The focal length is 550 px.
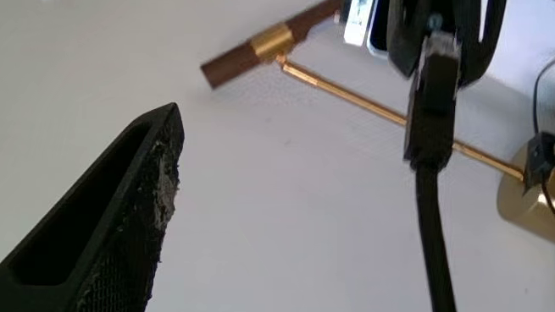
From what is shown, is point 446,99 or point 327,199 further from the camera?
point 327,199

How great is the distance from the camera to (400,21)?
0.544ft

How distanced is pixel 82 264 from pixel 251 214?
51.0 cm

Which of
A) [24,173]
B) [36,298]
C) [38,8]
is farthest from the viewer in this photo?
[38,8]

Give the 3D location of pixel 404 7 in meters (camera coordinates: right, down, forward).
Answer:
(0.040, -0.047, 0.167)

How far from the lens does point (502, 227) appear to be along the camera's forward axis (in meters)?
0.664

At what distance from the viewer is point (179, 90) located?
0.649 metres

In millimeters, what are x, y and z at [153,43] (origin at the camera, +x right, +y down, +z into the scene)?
(-144, -134, 674)

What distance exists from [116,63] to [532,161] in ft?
1.623

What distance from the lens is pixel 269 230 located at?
22.98 inches

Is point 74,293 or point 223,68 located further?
point 223,68

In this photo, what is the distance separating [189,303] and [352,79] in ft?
1.211

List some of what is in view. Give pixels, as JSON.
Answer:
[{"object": "ethernet cable", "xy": [440, 276]}]

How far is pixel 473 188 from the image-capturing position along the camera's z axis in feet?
2.256

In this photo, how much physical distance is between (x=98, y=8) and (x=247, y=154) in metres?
0.254

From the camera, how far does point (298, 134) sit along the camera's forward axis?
0.665 m

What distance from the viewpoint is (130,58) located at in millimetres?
653

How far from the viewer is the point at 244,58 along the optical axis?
0.644 metres
